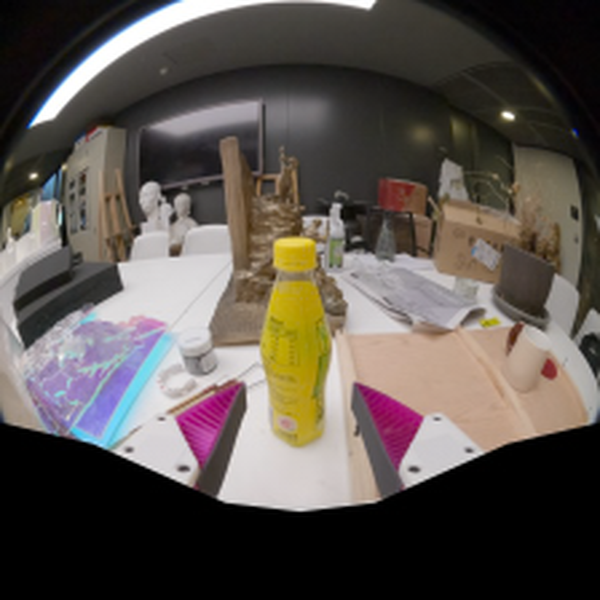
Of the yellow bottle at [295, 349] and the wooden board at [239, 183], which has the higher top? wooden board
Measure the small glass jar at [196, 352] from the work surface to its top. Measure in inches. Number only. 2.4
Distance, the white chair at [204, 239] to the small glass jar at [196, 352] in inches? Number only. 47.6
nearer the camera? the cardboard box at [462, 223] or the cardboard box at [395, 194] cardboard box at [462, 223]
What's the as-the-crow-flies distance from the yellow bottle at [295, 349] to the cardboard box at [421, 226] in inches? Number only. 82.1
